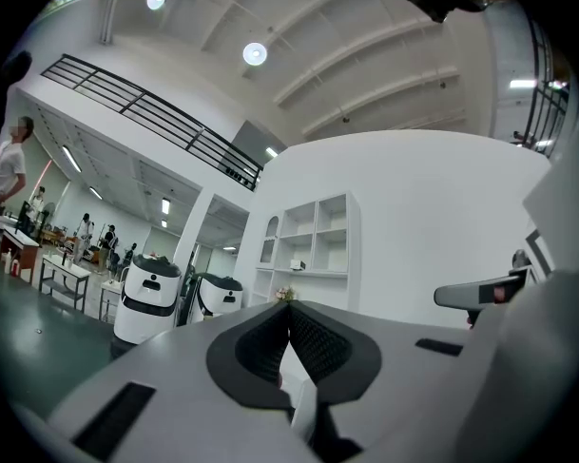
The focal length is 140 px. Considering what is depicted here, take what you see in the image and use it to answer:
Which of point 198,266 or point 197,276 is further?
point 198,266

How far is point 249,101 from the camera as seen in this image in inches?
122.57

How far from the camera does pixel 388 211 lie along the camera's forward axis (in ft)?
3.387

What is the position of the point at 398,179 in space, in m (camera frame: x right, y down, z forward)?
(0.960, -0.461, 1.046)

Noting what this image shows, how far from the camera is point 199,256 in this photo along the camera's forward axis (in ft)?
22.704

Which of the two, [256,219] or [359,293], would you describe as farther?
[256,219]

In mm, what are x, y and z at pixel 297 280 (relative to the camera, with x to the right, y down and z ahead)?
(76, 492, 1377)

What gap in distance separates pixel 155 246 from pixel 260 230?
19.023 feet

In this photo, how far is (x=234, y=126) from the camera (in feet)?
10.085

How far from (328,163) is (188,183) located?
2.242 m

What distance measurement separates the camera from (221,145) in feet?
8.877

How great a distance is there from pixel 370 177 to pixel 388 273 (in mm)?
911

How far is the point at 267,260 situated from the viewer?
1391mm

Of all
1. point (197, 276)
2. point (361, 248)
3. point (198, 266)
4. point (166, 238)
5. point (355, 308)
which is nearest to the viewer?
point (355, 308)

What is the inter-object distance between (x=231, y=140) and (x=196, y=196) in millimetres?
1586

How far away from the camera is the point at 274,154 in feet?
14.031

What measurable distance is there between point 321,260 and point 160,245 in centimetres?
684.3

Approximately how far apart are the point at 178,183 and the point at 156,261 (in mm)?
2208

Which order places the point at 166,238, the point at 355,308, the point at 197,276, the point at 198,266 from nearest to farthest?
the point at 355,308 < the point at 197,276 < the point at 166,238 < the point at 198,266

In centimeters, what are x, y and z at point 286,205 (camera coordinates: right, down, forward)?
(-4.0, -36.3, 199.4)

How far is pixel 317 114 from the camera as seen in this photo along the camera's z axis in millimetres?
3971

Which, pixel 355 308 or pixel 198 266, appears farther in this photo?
pixel 198 266

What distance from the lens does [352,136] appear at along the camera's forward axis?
163.2 cm
